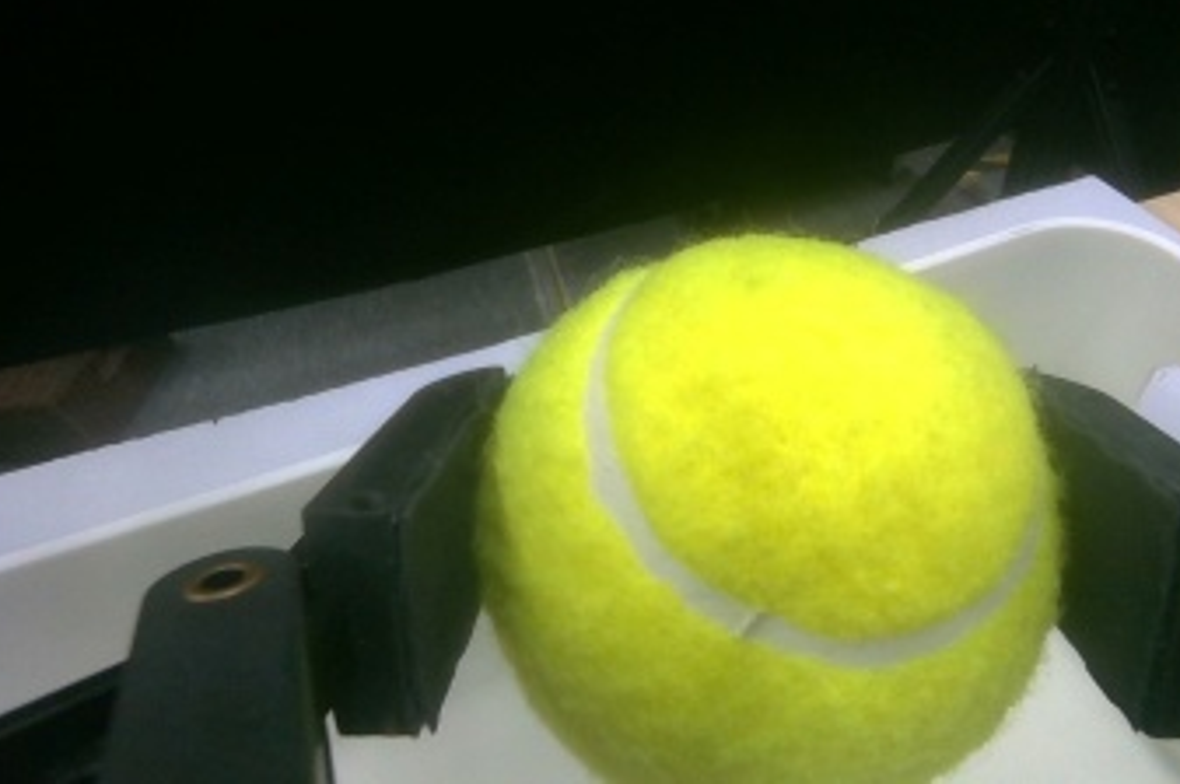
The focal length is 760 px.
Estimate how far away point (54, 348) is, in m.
0.99
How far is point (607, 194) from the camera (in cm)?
111.5
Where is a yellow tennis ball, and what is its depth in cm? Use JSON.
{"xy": [772, 530], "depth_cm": 6.9}
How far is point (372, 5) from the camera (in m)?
0.82
